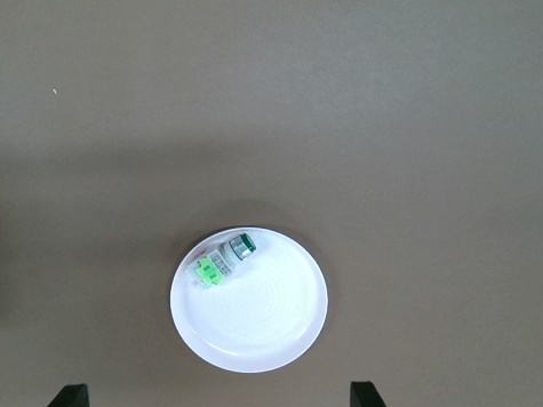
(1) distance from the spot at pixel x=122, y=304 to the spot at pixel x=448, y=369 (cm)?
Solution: About 41.6 cm.
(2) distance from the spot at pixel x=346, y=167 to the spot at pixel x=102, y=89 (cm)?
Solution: About 28.0 cm.
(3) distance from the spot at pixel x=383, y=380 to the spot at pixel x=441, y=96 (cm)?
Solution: About 34.8 cm.
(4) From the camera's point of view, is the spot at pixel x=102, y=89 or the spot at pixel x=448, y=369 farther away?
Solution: The spot at pixel x=448, y=369 sits farther back.
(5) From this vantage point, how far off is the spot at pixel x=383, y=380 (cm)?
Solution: Its depth is about 55.7 cm.
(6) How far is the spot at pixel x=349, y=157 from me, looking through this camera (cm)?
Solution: 49.9 cm from the camera.
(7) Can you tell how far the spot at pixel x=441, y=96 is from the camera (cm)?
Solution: Approximately 48.9 cm.
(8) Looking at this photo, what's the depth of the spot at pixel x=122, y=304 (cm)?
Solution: I'd say 52.5 cm.
